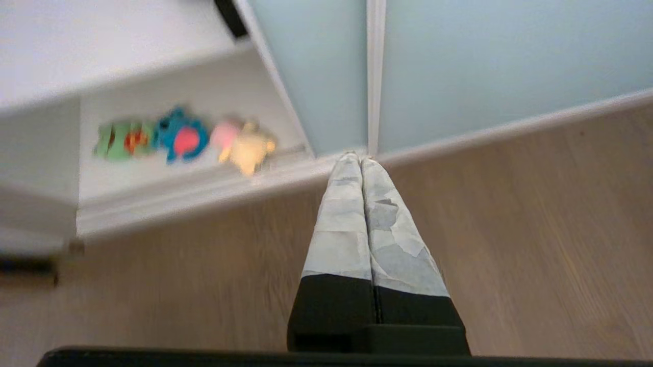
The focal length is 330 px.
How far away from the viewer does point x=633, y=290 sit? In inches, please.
35.4 inches.
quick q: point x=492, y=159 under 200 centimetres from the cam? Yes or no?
Yes.
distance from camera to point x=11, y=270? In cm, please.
97.9 centimetres.
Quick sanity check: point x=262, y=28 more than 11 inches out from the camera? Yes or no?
Yes.
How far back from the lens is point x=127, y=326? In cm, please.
99.1 centimetres.
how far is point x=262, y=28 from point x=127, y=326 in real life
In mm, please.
992 millimetres.
